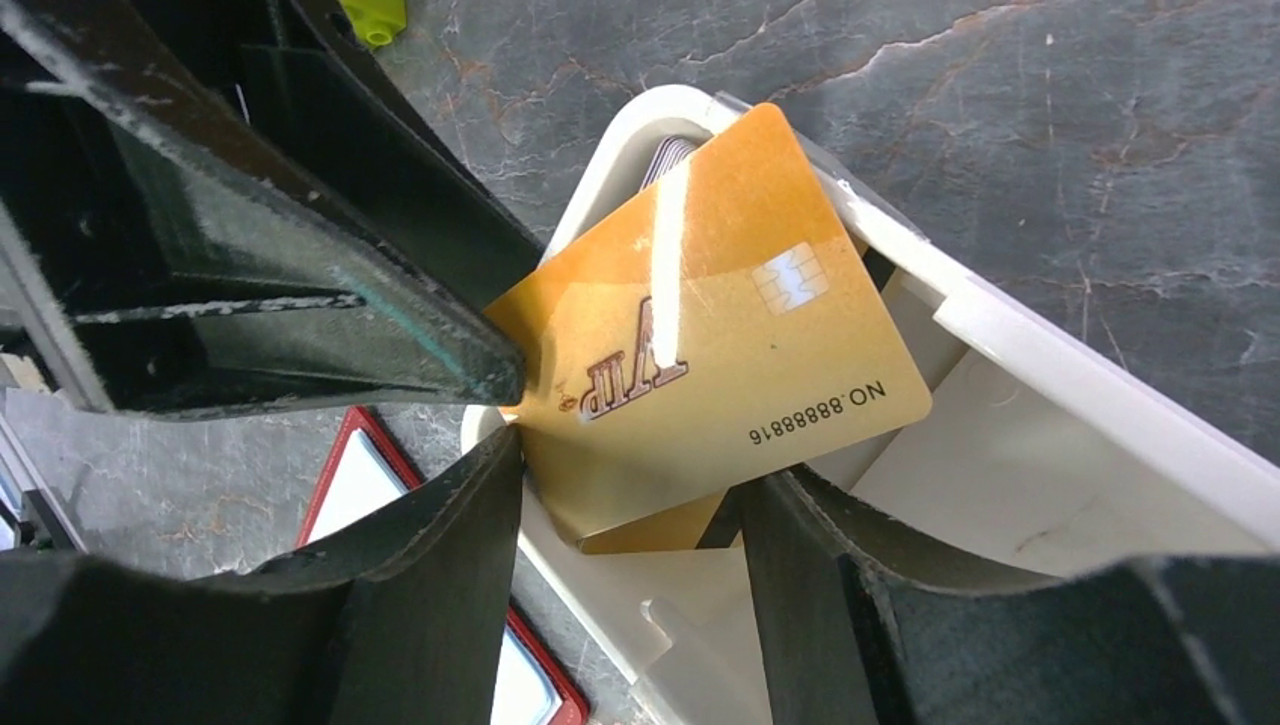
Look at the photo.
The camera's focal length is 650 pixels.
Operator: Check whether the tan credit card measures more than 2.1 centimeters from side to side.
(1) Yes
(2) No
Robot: (1) Yes
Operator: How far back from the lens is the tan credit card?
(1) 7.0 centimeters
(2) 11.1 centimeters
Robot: (2) 11.1 centimeters
